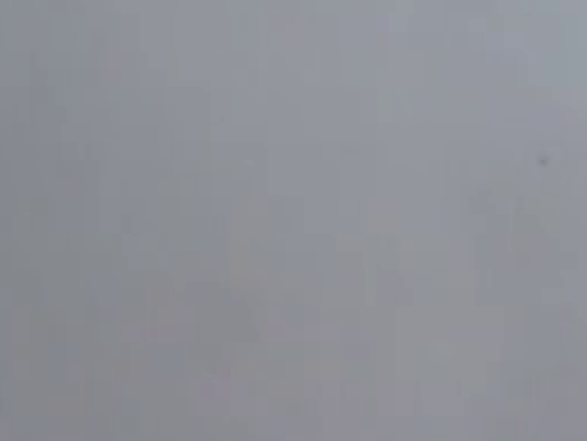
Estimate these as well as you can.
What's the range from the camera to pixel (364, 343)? Approx. 507 mm
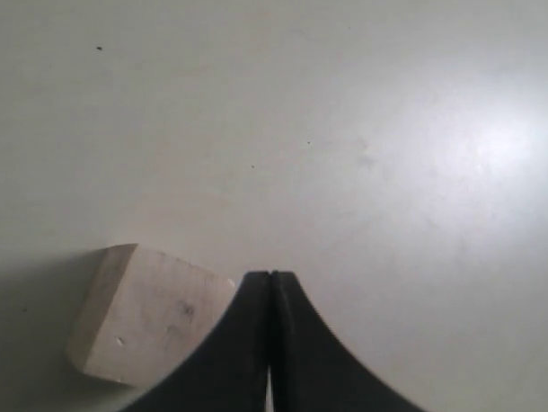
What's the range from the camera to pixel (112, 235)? Approx. 179 mm
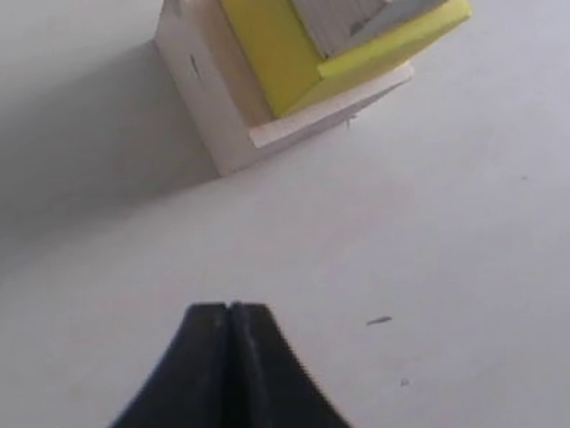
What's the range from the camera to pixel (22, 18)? Approx. 337 mm
